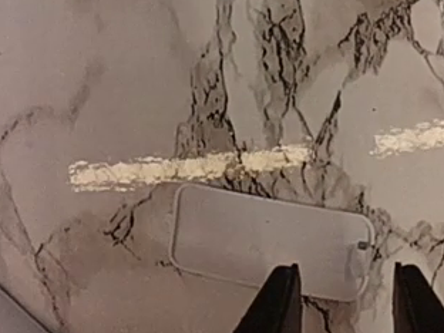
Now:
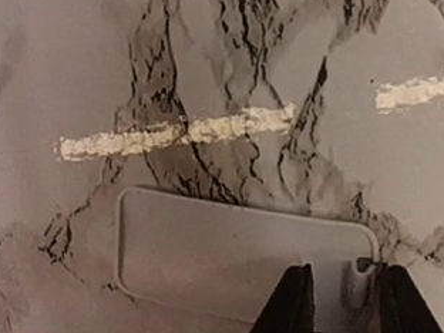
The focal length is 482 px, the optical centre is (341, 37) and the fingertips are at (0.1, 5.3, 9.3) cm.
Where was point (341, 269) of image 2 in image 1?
[346, 250]
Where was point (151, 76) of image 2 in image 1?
[207, 100]
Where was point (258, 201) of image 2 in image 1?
[285, 196]
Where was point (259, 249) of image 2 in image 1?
[284, 233]
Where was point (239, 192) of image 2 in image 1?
[271, 189]
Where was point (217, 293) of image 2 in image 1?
[249, 267]
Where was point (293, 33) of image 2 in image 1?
[316, 73]
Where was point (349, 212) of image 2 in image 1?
[353, 207]
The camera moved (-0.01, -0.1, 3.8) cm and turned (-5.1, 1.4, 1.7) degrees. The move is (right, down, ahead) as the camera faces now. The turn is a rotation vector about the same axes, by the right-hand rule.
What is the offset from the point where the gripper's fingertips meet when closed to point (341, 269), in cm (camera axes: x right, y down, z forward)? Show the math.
Match in image 1: (346, 250)
Lens distortion: significant, but it mostly cancels in the depth
Without the rotation = (346, 250) rotated by (5.1, -1.4, -1.7) degrees = (340, 200)
Parallax in y = 200 - 269 = -69 px
Pixels from centre = 200 - 37 = 163 px
Depth = (focal length · move down - pixels from centre · move ahead) / parallax = (482 · (-0.1) - 163 · 3.8) / (-69) = (-48.2 - 619.4) / (-69) = -667.6 / (-69) = 9.7 cm
Right of the camera ≈ 0.0 cm
Down from the camera ≈ 5.1 cm
From the fingertips = (right, down, depth) - fingertips = (0.0, 5.1, 9.7) - (0.1, 5.3, 9.3) = (-0.1, -0.2, 0.4) cm
Would closing now pinch that exact spot? yes
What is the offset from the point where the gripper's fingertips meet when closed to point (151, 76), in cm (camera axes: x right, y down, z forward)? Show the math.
Match in image 1: (207, 100)
Lens distortion: too large to triangulate
Estimated depth ≈ 10.5 cm
Right of the camera ≈ -4.4 cm
Down from the camera ≈ 0.9 cm
From the fingertips = (right, down, depth) - fingertips = (-4.4, 0.9, 10.5) - (0.1, 5.3, 9.3) = (-4.5, -4.4, 1.2) cm
Would closing now pinch that exact spot? no
